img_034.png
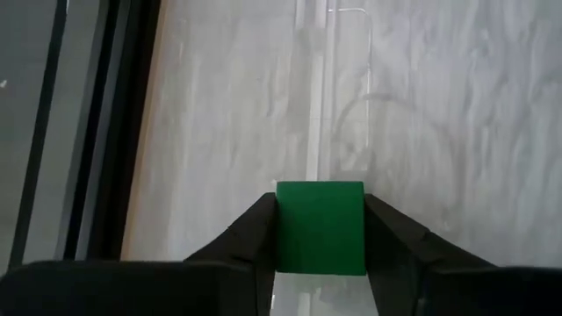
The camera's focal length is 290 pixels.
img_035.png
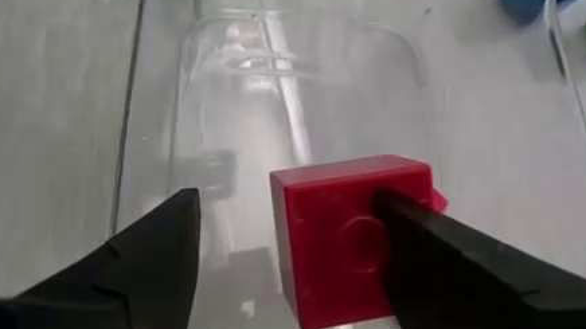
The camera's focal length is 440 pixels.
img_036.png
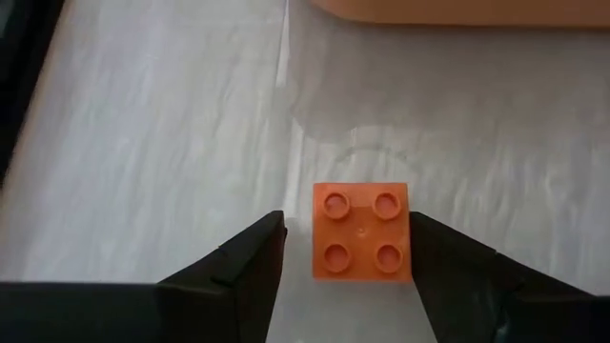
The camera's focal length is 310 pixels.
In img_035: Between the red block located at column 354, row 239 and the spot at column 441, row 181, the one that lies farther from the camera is the spot at column 441, row 181.
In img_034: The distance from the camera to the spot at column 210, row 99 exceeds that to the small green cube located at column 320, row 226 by 0.050 metres.
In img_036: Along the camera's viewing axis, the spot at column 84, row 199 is 0.133 metres out.
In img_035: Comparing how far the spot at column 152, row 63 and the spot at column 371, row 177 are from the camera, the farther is the spot at column 152, row 63.
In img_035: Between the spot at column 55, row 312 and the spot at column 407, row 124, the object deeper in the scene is the spot at column 407, row 124.
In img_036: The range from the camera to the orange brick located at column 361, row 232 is 0.101 metres.
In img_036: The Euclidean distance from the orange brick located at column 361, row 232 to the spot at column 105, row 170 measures 0.114 metres.
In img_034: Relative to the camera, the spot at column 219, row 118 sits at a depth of 0.142 metres.
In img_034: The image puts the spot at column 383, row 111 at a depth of 0.124 metres.
